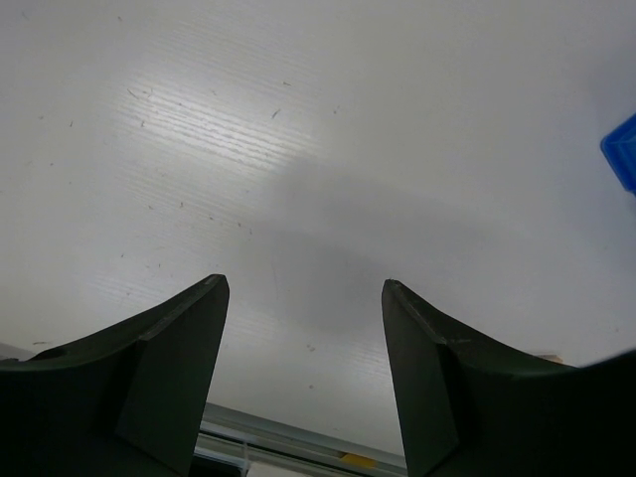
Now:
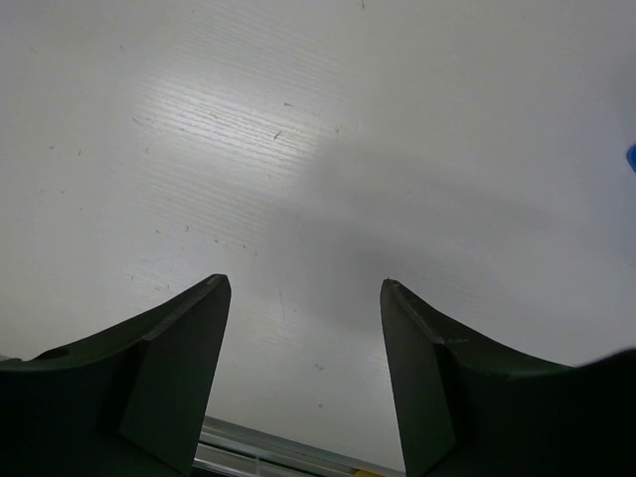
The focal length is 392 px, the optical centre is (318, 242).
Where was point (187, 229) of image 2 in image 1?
[180, 206]
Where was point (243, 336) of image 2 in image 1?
[235, 316]
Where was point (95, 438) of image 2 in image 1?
on the gripper
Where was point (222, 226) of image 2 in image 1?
[216, 203]
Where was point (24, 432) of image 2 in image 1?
on the gripper
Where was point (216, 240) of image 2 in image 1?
[209, 218]
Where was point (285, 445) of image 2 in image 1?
[274, 429]
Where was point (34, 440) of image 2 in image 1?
on the gripper
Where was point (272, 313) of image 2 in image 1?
[264, 293]
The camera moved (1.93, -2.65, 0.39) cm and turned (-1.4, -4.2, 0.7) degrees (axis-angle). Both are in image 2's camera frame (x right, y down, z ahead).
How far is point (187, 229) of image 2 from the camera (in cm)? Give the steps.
Match in image 1: (180, 206)
Lens distortion: small
Corrected for the turn = (180, 206) rotated by (1.4, 4.2, -0.7) degrees = (211, 199)
Shift in y = 199 - 229 = -30 px
Pixels from centre = 199 - 242 = -43 px
Depth = (focal length * move down - pixels from centre * move ahead) / shift = (392 * (-2.65) - (-43) * 0.39) / (-30) = (-1038.8 - (-16.77)) / (-30) = -1022.03 / (-30) = 34.1 cm
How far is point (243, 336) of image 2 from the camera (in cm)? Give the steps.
Match in image 1: (235, 316)
Lens distortion: small
Corrected for the turn = (235, 316) rotated by (1.4, 4.2, -0.7) degrees = (266, 306)
Shift in y = 306 - 336 = -30 px
Pixels from centre = 306 - 242 = 64 px
Depth = (focal length * move down - pixels from centre * move ahead) / shift = (392 * (-2.65) - 64 * 0.39) / (-30) = (-1038.8 - 24.96) / (-30) = -1063.76 / (-30) = 35.5 cm
